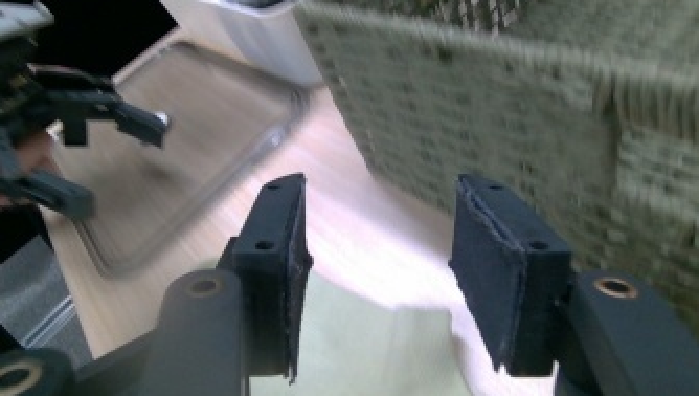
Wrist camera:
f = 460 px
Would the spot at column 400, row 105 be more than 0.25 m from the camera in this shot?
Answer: No
